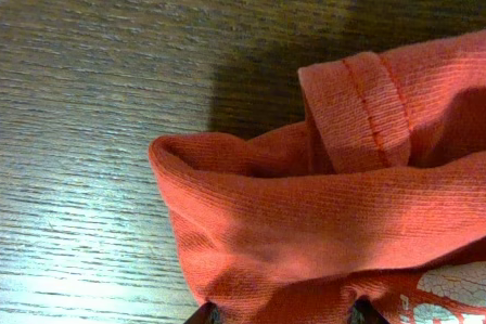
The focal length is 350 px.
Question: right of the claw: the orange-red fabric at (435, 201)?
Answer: Yep

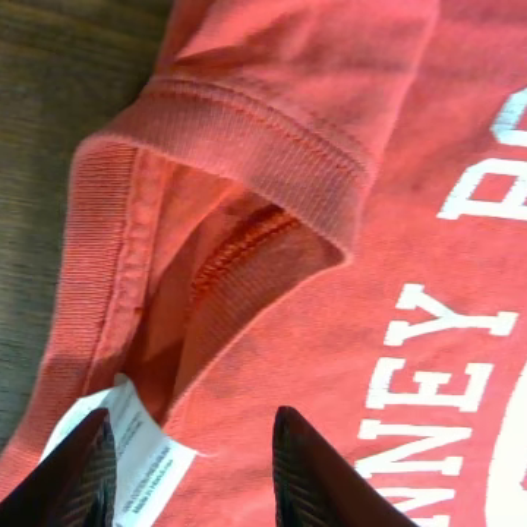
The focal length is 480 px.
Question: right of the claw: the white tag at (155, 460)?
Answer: Nope

